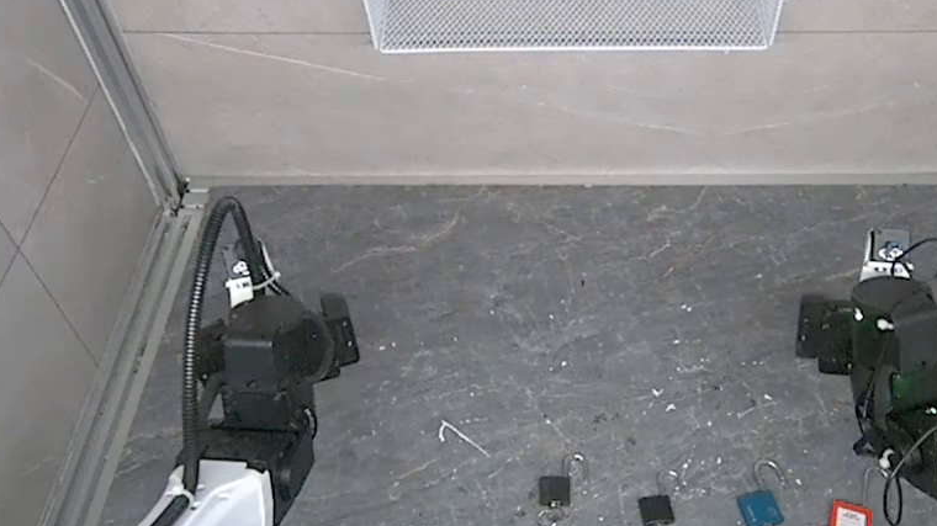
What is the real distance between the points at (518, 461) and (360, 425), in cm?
18.2
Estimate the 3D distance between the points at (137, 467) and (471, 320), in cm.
39.8
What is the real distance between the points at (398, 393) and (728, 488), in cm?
38.0
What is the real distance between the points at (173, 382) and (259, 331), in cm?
45.7
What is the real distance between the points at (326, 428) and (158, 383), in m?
0.213
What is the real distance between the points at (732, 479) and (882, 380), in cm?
29.5
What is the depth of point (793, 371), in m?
1.045
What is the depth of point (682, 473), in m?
0.960
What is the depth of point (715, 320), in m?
1.085
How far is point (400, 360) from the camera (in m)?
1.058
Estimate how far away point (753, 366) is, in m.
1.049
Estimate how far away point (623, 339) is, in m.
1.069
